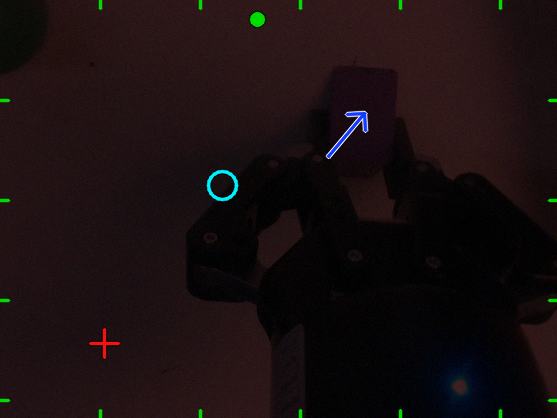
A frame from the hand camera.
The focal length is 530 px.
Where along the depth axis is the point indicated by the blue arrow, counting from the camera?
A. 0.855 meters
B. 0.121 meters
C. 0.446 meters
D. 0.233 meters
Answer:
D. 0.233 meters
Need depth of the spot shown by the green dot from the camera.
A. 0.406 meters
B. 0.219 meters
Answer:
B. 0.219 meters
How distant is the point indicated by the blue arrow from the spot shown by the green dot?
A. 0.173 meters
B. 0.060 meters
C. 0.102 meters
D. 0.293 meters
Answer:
B. 0.060 meters
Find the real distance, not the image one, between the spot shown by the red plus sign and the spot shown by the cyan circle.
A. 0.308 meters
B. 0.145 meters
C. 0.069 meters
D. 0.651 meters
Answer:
B. 0.145 meters
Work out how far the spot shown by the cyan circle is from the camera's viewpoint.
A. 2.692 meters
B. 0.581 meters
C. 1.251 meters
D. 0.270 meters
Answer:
D. 0.270 meters
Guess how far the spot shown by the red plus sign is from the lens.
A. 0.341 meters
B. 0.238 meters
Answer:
A. 0.341 meters
